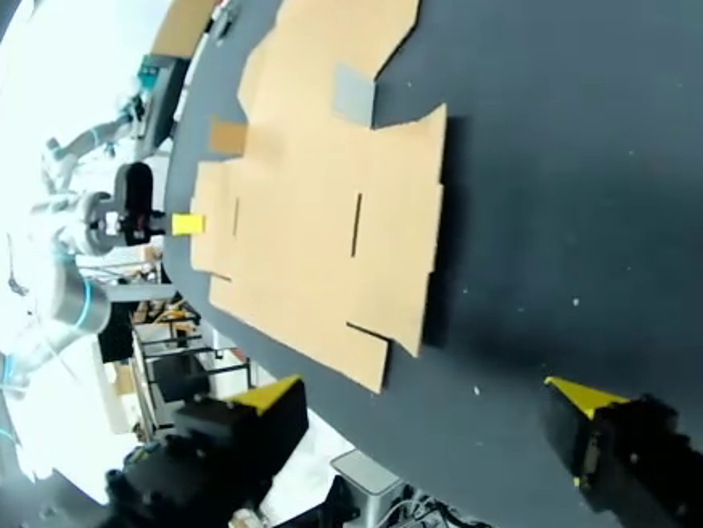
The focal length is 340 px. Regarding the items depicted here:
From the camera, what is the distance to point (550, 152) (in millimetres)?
139

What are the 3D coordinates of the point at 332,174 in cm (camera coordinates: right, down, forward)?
(-1.6, -6.8, 25.6)

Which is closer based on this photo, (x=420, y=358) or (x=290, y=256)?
(x=420, y=358)

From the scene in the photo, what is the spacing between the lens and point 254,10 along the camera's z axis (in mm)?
457

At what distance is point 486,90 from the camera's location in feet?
0.54

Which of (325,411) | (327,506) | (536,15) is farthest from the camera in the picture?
(327,506)

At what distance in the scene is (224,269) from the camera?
40.8cm

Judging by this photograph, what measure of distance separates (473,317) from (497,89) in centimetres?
13.0

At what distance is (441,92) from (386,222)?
91 millimetres

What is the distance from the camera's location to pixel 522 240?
152 mm

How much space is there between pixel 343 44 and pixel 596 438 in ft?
1.05

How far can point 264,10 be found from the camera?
0.42 m

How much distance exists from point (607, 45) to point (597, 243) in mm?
109

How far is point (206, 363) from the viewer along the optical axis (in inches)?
109.56

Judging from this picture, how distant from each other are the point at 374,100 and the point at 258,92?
219 mm

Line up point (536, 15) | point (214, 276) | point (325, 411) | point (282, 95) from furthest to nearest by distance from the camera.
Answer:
1. point (214, 276)
2. point (282, 95)
3. point (325, 411)
4. point (536, 15)

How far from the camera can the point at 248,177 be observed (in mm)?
367

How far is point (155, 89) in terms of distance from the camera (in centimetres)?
141.1

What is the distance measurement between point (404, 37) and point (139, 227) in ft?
1.27

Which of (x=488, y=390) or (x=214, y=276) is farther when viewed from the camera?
(x=214, y=276)

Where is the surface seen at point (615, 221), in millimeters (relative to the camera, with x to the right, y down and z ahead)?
(117, -19, 117)

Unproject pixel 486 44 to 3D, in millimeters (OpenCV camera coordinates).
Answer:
(75, -135, 162)
